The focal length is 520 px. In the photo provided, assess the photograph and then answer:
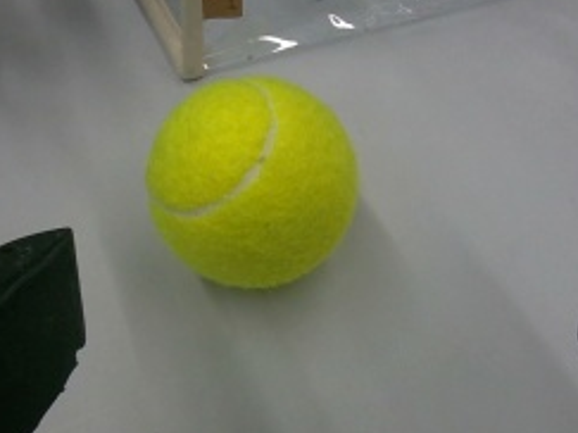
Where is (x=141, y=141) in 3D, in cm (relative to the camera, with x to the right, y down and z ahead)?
(-6.3, -3.2, 22.0)

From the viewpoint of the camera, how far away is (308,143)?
141 mm

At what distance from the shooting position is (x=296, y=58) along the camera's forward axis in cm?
25.3

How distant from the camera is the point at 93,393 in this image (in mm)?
162

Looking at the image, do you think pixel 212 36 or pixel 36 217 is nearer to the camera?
pixel 36 217

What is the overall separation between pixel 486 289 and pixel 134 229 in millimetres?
132

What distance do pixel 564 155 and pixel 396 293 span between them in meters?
0.11

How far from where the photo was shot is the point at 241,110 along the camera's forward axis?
0.463 ft

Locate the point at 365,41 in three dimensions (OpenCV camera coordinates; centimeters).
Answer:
(3.9, -8.9, 26.3)

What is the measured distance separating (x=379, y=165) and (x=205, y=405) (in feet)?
0.39

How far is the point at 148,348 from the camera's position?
0.17 m

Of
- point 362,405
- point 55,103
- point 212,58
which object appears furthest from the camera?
point 212,58

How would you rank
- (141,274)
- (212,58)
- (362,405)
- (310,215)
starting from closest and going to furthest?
(310,215), (362,405), (141,274), (212,58)

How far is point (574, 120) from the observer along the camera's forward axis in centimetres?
23.9

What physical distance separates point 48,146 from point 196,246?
0.360ft

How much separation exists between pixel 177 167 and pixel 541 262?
0.14 metres

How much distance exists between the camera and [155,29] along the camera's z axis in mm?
257

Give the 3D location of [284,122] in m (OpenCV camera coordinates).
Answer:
(-0.001, -0.026, 0.141)

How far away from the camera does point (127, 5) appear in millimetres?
270

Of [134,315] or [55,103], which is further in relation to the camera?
[55,103]

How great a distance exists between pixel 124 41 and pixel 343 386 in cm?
19.3

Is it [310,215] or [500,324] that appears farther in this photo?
[500,324]

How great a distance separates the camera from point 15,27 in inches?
10.08
